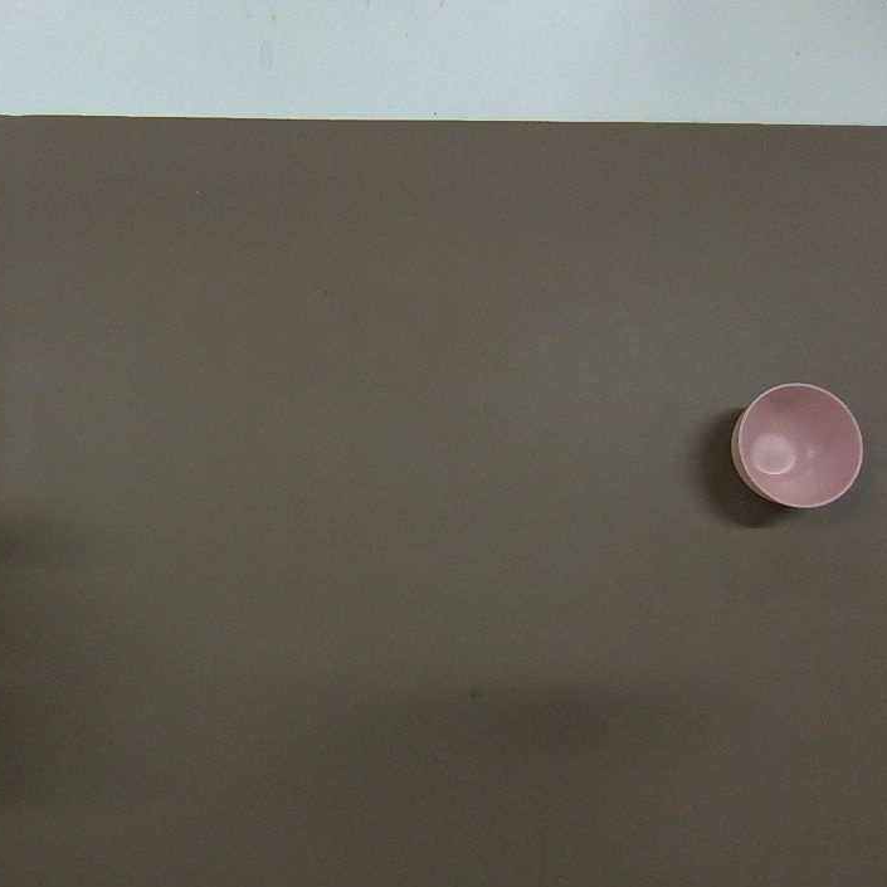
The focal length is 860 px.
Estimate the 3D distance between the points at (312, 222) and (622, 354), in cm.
35.4
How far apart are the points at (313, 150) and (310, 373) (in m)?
0.246
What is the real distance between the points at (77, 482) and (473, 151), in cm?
54.7
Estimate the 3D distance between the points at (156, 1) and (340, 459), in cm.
54.9
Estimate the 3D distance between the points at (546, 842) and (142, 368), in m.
0.617
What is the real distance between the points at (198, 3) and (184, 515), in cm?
57.0
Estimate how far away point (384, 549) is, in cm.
86.6
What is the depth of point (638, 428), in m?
0.888
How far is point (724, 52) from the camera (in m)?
0.952
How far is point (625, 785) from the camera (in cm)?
84.3
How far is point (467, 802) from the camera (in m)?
0.836
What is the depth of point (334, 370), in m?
0.893
